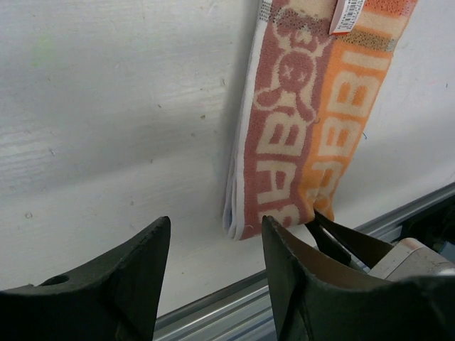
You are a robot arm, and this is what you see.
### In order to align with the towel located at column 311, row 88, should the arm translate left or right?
right

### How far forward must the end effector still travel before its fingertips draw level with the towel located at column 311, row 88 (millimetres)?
109

